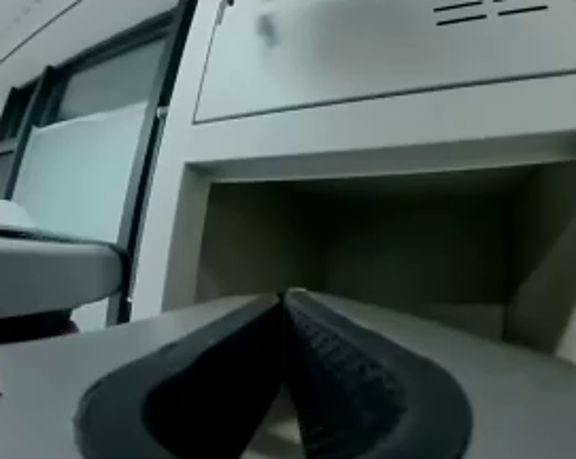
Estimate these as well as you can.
camera-nearest of the surface at <566, 83> and the surface at <513, 277>: The surface at <566, 83>.
camera range to the surface at <111, 66>: 183 cm.
the surface at <60, 20> z-depth: 157 cm.
the surface at <117, 26> / the surface at <566, 83> distance: 232 cm.
nearer of the surface at <536, 7> and the surface at <49, 107>: The surface at <536, 7>.
the surface at <117, 26> distance from lens: 164 cm.
point-to-point distance the surface at <536, 7>–the surface at <513, 277>: 37 cm.
